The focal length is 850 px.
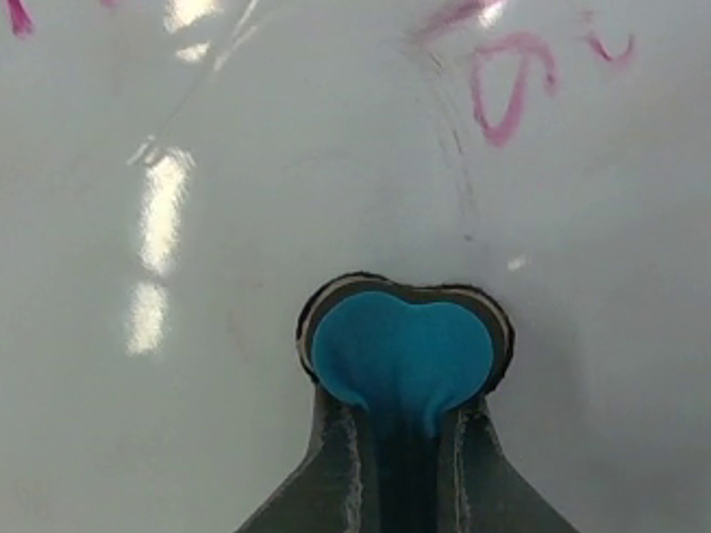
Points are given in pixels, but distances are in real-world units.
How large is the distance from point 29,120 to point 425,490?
0.296 ft

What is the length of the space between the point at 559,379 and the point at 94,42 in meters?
0.096

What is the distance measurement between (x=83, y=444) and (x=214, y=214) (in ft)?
0.174

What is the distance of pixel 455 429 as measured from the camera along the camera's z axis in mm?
119

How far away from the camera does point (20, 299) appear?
0.160 meters

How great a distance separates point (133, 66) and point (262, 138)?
2.3 cm

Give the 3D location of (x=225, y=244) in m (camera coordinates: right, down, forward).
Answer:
(-0.022, -0.004, 0.147)

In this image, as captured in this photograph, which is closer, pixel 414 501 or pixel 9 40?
pixel 414 501

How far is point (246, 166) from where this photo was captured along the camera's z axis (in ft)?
0.470

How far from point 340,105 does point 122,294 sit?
1.99 inches

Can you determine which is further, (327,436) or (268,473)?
(268,473)

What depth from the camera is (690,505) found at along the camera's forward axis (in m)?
0.153

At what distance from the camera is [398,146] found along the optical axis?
14.1cm

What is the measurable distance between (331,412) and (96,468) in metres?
0.061

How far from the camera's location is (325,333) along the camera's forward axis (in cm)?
12.8

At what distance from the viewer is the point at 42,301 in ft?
0.519

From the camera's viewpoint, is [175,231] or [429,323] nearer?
[429,323]

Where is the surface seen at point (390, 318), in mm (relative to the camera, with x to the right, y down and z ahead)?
(5, 8, 127)

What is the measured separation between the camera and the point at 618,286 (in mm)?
143

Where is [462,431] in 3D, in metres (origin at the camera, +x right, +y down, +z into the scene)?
(0.015, 0.023, 0.118)

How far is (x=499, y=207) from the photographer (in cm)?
14.2
